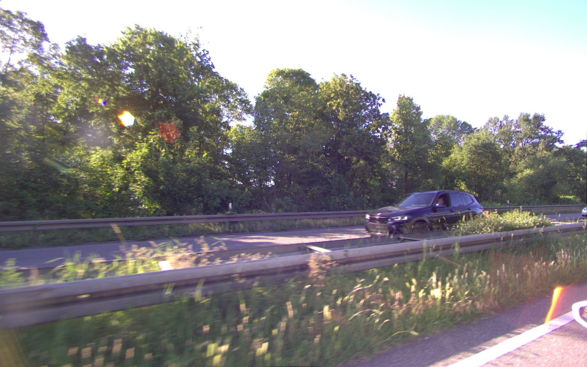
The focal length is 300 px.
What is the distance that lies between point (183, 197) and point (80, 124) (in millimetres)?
29101

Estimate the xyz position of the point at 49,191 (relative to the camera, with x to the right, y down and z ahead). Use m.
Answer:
(-10.57, 0.24, 12.95)

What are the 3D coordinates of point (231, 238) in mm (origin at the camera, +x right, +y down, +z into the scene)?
(-2272, 1800, 10638)

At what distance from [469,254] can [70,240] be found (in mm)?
11661

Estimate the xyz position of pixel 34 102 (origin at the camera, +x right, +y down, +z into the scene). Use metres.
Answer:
(-33.55, -10.24, 38.69)

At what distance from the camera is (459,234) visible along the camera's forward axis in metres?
5.17

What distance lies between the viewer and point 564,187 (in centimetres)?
4608

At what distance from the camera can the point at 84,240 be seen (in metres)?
10.3

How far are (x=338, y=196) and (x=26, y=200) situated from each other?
1576 cm

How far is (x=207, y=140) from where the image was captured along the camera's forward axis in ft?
128

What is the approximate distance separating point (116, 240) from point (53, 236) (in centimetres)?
190

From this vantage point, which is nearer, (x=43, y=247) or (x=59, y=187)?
(x=43, y=247)

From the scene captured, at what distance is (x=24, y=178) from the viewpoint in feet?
40.7

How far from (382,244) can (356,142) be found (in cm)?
1701

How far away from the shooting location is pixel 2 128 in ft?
41.4

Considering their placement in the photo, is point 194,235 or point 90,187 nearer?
point 194,235

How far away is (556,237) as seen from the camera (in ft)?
20.7

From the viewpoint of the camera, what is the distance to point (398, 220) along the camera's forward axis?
9954 millimetres

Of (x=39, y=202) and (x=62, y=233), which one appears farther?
(x=39, y=202)

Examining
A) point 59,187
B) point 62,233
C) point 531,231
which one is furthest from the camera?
point 59,187

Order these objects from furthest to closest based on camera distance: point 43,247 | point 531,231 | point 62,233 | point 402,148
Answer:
1. point 402,148
2. point 62,233
3. point 43,247
4. point 531,231

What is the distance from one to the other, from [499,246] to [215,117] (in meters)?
37.1

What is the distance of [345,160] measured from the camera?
26.6m
